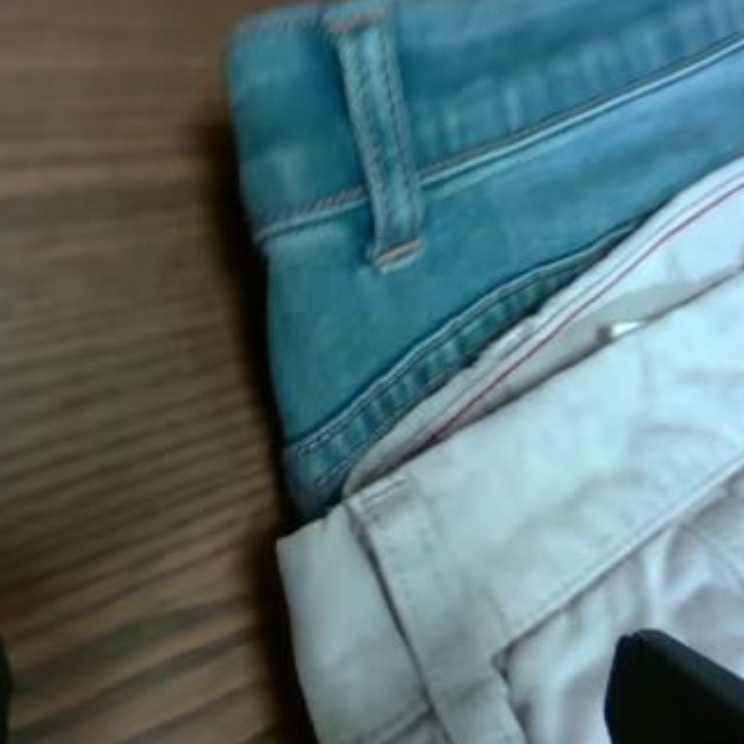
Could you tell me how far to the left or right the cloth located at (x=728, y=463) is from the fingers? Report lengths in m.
Right by 0.092 m
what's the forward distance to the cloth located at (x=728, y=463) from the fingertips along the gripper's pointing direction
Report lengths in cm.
Roughly 7.2 cm
